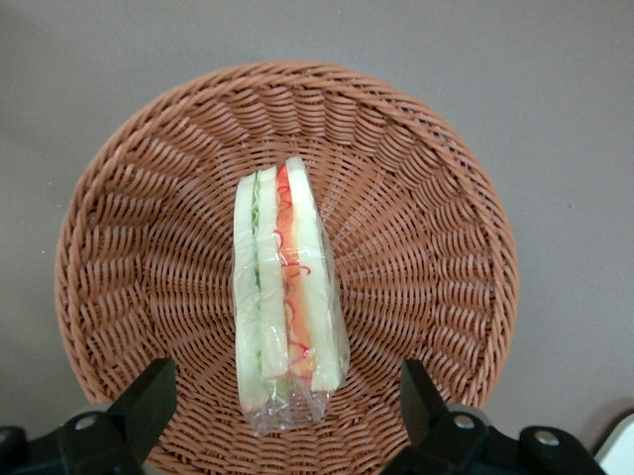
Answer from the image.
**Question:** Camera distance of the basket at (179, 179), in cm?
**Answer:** approx. 27.0 cm

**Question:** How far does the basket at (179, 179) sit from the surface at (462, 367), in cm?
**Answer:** approx. 23.5 cm

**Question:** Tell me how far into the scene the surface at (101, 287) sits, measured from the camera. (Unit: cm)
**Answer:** approx. 25.8 cm

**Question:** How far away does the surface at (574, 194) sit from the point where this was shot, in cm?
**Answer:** approx. 29.0 cm

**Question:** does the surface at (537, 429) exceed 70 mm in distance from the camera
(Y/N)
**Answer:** Y

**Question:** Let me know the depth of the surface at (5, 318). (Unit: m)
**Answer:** approx. 0.296 m

